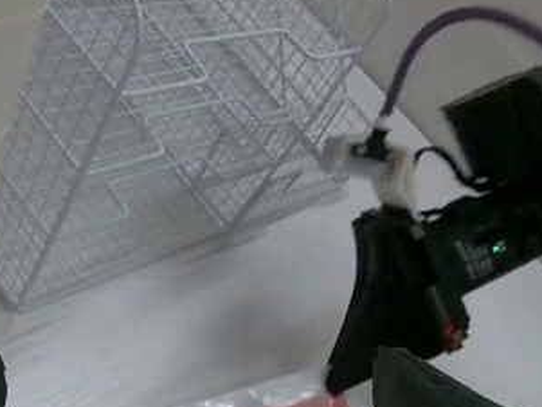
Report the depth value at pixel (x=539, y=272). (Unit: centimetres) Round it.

Its depth is about 84 cm.

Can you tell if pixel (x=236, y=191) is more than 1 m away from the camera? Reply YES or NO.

NO

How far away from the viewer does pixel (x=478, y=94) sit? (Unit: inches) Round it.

That's 19 in.

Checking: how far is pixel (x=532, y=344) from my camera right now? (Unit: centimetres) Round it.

It's 74 cm away.

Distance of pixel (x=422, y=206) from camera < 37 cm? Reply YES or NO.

NO

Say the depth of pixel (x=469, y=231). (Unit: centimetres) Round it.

I'd say 47 cm.

